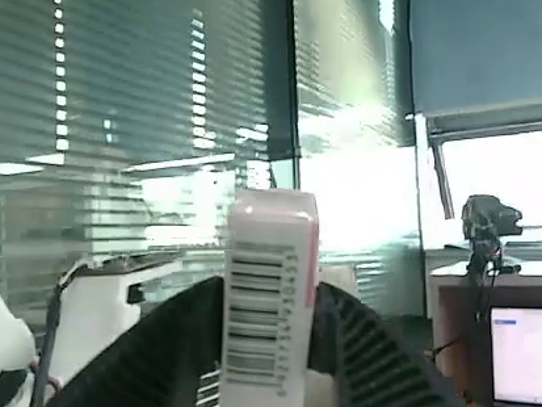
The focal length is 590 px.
[request] What's the camera depth reading for the surface at (x=297, y=347) (meters)?
[reply] 0.12 metres.
[request] The surface at (x=521, y=147) to the surface at (x=515, y=3), how far (meters)?
[reply] 0.48 metres.
[request] What's the depth of the surface at (x=521, y=147) in this frame (meters)?
[reply] 2.06 metres.
